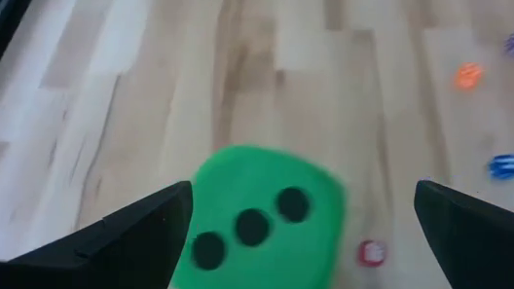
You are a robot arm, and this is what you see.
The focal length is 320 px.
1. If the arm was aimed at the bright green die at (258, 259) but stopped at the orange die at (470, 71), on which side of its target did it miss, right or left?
Right
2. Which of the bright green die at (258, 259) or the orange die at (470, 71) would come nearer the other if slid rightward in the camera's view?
The bright green die
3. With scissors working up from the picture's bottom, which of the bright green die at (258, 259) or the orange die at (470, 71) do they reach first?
The bright green die
